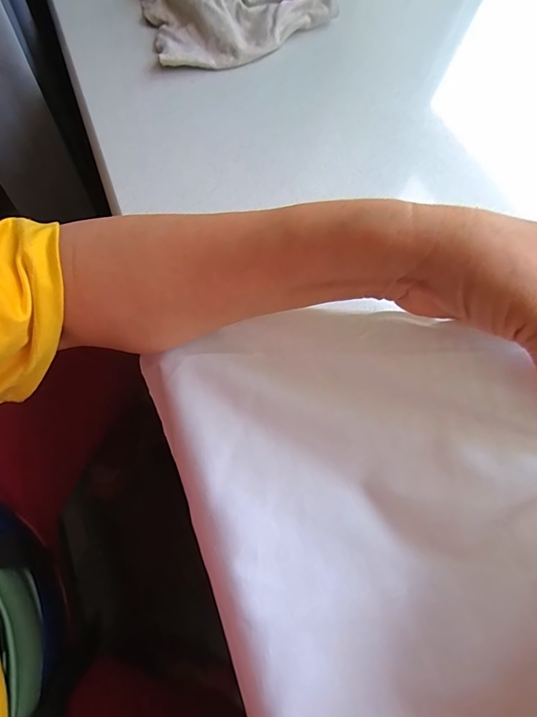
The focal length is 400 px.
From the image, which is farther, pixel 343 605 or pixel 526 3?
pixel 526 3

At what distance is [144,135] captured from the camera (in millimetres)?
1001

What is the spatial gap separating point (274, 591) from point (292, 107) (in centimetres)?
119.0

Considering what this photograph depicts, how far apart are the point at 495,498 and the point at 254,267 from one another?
6.37 inches

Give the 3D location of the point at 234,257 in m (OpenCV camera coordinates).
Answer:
(-0.019, -0.053, 0.202)

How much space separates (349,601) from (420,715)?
4.9 centimetres

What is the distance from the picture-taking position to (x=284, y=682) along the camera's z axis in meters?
0.216

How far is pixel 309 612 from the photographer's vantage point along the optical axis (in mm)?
226

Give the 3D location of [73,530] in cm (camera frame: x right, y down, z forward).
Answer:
(-39.1, 33.5, 80.4)

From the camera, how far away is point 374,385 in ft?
0.760

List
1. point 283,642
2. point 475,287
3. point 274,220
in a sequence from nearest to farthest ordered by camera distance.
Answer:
point 475,287 < point 274,220 < point 283,642

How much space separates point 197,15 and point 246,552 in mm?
464

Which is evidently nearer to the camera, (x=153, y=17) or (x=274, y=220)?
(x=274, y=220)

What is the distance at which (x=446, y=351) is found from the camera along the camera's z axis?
0.215m

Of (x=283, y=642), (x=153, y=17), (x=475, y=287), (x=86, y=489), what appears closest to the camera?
(x=475, y=287)

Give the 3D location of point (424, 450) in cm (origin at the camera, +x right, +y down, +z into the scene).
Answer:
(8.0, 4.6, 23.1)

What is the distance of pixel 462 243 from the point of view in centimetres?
17.1

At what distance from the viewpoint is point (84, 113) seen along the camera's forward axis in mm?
461

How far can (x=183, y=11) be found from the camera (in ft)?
1.203

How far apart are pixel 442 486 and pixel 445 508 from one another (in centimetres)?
1.0

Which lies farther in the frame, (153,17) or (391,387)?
(153,17)

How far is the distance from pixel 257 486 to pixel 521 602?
13.3 cm

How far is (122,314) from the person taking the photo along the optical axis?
223 millimetres
